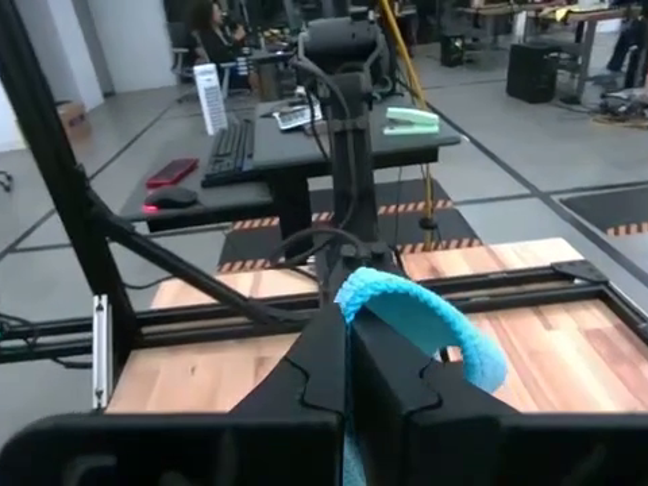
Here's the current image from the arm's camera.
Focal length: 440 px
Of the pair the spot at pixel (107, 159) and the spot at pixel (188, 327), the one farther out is the spot at pixel (107, 159).
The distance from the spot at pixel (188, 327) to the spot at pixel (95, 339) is five inches.
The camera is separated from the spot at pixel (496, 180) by one hundred twenty-two inches.
